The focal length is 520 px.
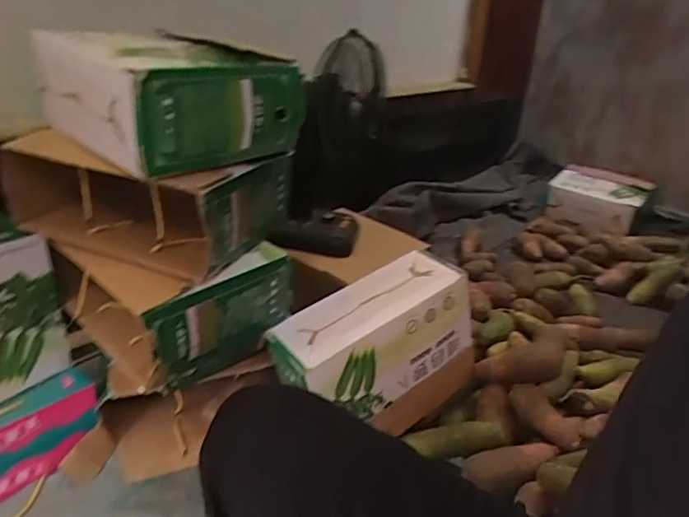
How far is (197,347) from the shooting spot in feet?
2.597

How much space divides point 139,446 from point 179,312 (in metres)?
0.397

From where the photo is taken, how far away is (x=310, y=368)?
2.702 ft

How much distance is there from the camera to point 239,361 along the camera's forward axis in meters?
1.049

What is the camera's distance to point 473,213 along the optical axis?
2126 millimetres

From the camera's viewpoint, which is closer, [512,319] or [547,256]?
[512,319]

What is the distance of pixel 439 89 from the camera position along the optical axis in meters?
2.009

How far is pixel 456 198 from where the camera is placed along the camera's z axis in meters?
2.071

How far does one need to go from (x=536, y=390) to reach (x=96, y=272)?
80.8 centimetres

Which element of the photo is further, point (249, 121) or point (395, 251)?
point (395, 251)

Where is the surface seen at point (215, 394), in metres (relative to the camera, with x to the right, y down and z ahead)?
(-0.263, 0.277, 1.066)

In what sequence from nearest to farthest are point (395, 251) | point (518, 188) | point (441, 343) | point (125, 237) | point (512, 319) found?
point (125, 237)
point (441, 343)
point (512, 319)
point (395, 251)
point (518, 188)

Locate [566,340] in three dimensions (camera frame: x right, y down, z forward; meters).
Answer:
(0.527, 0.194, 1.242)

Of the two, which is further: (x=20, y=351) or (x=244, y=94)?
(x=20, y=351)

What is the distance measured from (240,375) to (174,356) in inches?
12.04

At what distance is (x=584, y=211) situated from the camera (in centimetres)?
216.0

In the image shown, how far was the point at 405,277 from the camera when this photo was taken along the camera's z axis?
38.82 inches

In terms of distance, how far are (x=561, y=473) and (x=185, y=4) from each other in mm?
1204

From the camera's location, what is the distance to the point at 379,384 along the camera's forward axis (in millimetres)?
914

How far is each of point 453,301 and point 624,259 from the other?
1086 millimetres

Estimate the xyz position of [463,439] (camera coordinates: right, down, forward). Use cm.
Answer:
(22.2, 33.8, 97.9)

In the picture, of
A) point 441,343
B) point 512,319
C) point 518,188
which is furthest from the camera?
point 518,188

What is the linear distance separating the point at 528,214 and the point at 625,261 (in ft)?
1.814
